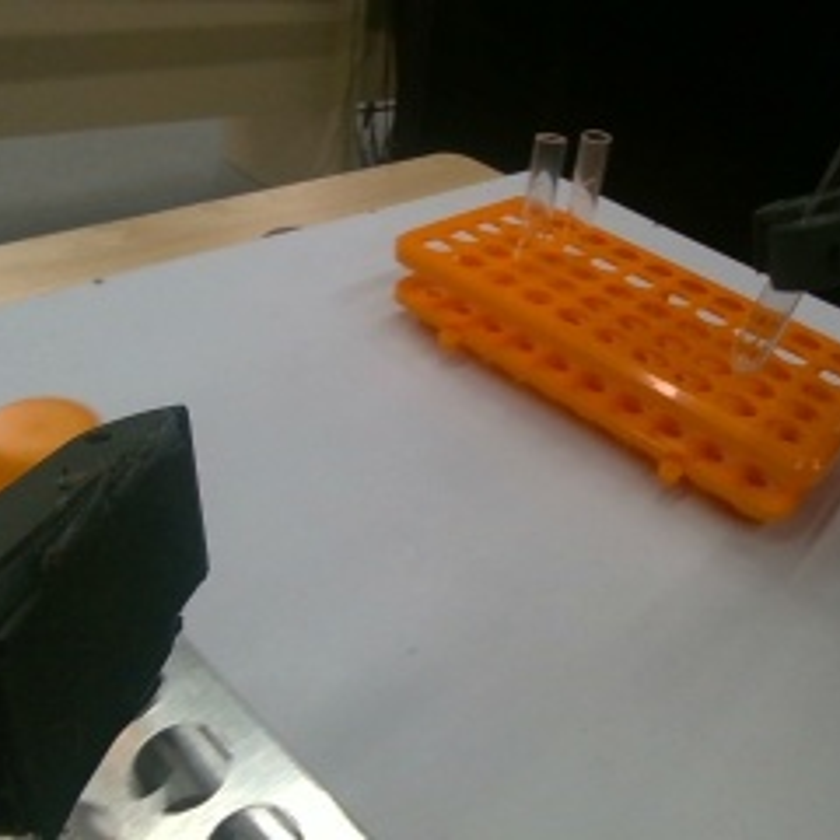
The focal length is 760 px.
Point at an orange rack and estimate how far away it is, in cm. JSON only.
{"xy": [568, 306], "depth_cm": 37.8}
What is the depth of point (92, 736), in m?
0.069
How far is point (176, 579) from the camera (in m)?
0.083
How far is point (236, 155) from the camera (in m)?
2.142
